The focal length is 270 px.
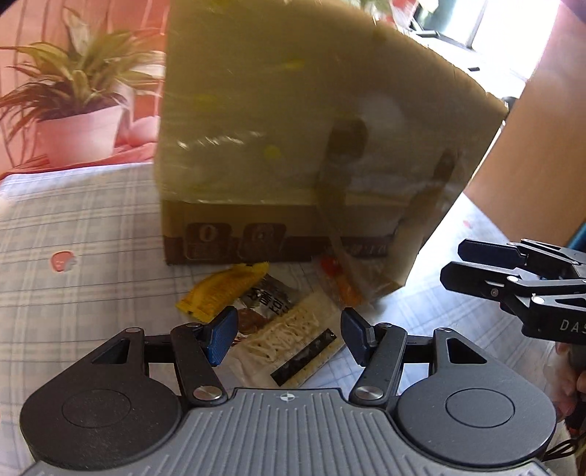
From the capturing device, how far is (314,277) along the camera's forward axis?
26.2 cm

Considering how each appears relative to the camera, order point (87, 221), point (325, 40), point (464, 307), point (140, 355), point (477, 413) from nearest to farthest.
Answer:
point (477, 413) < point (140, 355) < point (325, 40) < point (87, 221) < point (464, 307)

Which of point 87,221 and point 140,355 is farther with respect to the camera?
point 87,221

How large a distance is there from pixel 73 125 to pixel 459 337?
0.47 metres

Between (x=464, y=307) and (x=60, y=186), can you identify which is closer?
(x=60, y=186)

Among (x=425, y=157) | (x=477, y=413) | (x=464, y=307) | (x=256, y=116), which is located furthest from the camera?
(x=464, y=307)

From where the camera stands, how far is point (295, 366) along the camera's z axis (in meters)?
0.18

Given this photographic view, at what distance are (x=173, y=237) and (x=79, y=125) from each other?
0.930ft

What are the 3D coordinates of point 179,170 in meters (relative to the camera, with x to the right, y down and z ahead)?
(-0.068, -0.047, 0.156)

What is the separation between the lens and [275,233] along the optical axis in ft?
0.73

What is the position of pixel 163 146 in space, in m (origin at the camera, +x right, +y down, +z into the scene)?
(-0.074, -0.060, 0.142)

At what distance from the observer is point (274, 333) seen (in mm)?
190

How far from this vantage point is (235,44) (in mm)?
106

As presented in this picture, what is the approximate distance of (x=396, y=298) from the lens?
0.28 meters

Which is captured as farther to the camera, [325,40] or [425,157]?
[425,157]

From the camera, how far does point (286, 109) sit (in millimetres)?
142

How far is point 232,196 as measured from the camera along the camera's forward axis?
181 mm

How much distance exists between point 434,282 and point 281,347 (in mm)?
235

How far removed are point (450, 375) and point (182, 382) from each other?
73mm

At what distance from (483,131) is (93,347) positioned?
1.233 feet

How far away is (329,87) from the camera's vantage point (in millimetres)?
136

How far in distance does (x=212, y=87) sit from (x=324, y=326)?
182 millimetres

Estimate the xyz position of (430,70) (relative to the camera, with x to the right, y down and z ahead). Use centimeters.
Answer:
(9.4, -11.7, 13.5)
